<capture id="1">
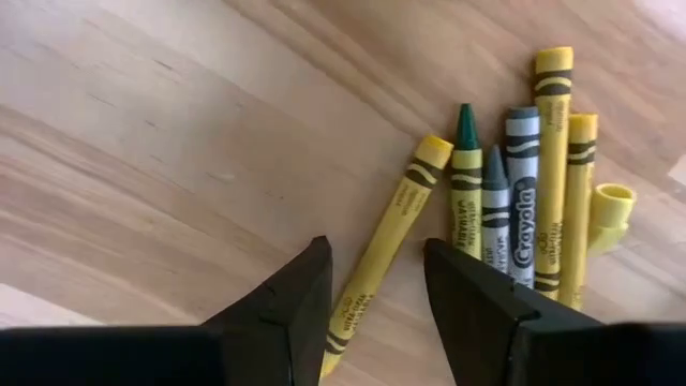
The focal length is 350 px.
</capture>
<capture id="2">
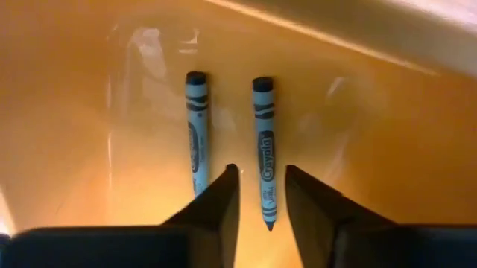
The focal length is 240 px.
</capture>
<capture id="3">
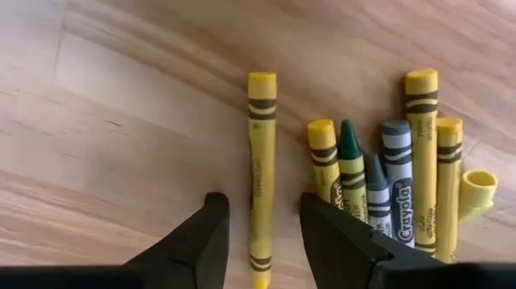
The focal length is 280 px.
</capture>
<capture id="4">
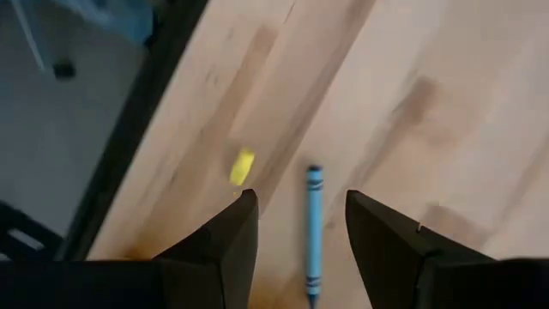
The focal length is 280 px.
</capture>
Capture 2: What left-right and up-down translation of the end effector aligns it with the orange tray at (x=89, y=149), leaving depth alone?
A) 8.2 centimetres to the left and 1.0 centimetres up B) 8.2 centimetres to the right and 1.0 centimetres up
A)
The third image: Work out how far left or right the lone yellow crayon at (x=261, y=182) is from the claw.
0.4 centimetres to the left
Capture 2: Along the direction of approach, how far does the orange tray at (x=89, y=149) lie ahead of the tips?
0.6 centimetres
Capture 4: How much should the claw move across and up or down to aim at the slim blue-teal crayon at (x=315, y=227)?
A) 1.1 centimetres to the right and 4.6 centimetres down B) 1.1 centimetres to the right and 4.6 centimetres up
A)
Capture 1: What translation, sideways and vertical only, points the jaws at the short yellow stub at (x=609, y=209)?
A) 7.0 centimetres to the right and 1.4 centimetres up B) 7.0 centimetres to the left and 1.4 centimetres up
A)
